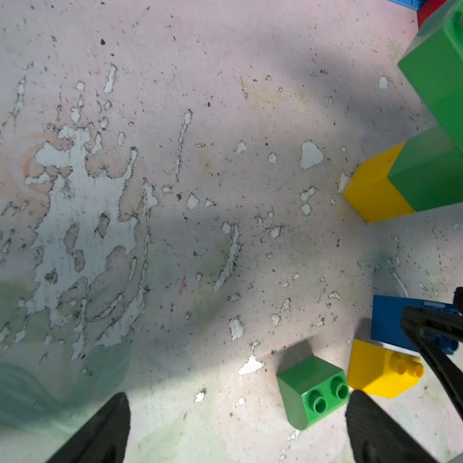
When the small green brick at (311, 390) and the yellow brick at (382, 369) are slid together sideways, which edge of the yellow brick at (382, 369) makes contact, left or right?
left
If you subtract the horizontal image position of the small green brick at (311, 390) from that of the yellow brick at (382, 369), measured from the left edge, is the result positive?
yes
